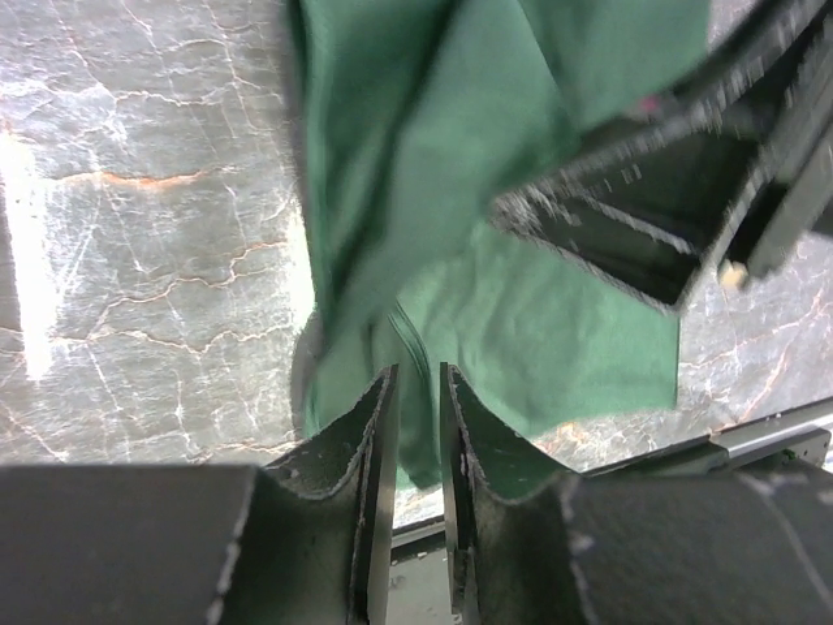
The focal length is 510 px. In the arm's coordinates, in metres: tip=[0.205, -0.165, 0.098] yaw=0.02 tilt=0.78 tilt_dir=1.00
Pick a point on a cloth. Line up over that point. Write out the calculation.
Cloth: at (440, 104)
Where the gripper would land: (320, 311)
Offset right in the image ≈ 0.052 m
Offset up in the image ≈ 0.087 m
Image right, in the arm's axes = (cos(yaw), sin(yaw)) = (cos(0.02), sin(0.02)) = (1.000, 0.020)
Image up, in the arm's axes = (-sin(yaw), cos(yaw)) = (-0.020, 1.000)
Move = offset right * image right + offset up * image up = 0.052 * (1.000, 0.020) + 0.087 * (-0.020, 1.000) = (0.050, 0.088) m
New position = tip + move = (0.205, -0.165) + (0.050, 0.088) = (0.255, -0.077) m
Distance to move = sqrt(0.050^2 + 0.088^2) = 0.101 m
Lined up before the move (within 0.02 m)? 0.101 >= 0.02, so no
